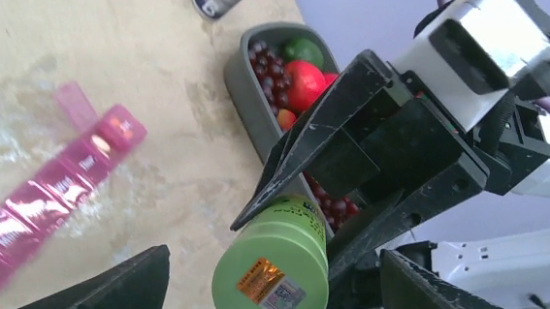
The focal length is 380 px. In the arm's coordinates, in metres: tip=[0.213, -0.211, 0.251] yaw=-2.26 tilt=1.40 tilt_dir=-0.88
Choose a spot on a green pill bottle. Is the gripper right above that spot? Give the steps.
Green pill bottle: pixel (271, 275)
Spot straight below the gripper: (262, 256)
Gap right in the picture ≈ 0.006 m
Gap up in the picture ≈ -0.006 m
Picture right, in the arm's axes = (cos(yaw), sin(yaw)) = (cos(-2.26), sin(-2.26)) = (-0.636, -0.772)
Picture up, in the arm's axes = (-sin(yaw), cos(yaw)) = (0.772, -0.636)
Move = gap right · picture right + gap up · picture up = 0.006 · (-0.636, -0.772) + (-0.006) · (0.772, -0.636) = (-0.008, -0.001) m
Goal = tip + move = (0.213, -0.211) + (-0.008, -0.001) = (0.205, -0.212) m
Distance to move = √((-0.008)² + (-0.001)²) = 0.008 m
Lined up (within 0.02 m)? 0.008 < 0.02, so yes
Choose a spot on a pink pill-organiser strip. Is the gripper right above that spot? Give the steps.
Pink pill-organiser strip: pixel (16, 227)
Spot straight below the gripper: (262, 256)
Gap right in the picture ≈ -0.047 m
Gap up in the picture ≈ 0.055 m
Picture right, in the arm's axes = (cos(yaw), sin(yaw)) = (cos(-2.26), sin(-2.26)) = (-0.636, -0.772)
Picture up, in the arm's axes = (-sin(yaw), cos(yaw)) = (0.772, -0.636)
Move = gap right · picture right + gap up · picture up = -0.047 · (-0.636, -0.772) + 0.055 · (0.772, -0.636) = (0.072, 0.001) m
Goal = tip + move = (0.213, -0.211) + (0.072, 0.001) = (0.285, -0.210) m
Distance to move = √(0.072² + 0.001²) = 0.072 m
Lined up (within 0.02 m)? 0.072 ≥ 0.02, so no
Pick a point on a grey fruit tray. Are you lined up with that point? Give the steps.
Grey fruit tray: pixel (262, 127)
Spot straight below the gripper: (262, 256)
Gap right in the picture ≈ 0.176 m
Gap up in the picture ≈ 0.259 m
Picture right, in the arm's axes = (cos(yaw), sin(yaw)) = (cos(-2.26), sin(-2.26)) = (-0.636, -0.772)
Picture up, in the arm's axes = (-sin(yaw), cos(yaw)) = (0.772, -0.636)
Move = gap right · picture right + gap up · picture up = 0.176 · (-0.636, -0.772) + 0.259 · (0.772, -0.636) = (0.088, -0.301) m
Goal = tip + move = (0.213, -0.211) + (0.088, -0.301) = (0.301, -0.512) m
Distance to move = √(0.088² + (-0.301)²) = 0.314 m
Lined up (within 0.02 m)? 0.314 ≥ 0.02, so no
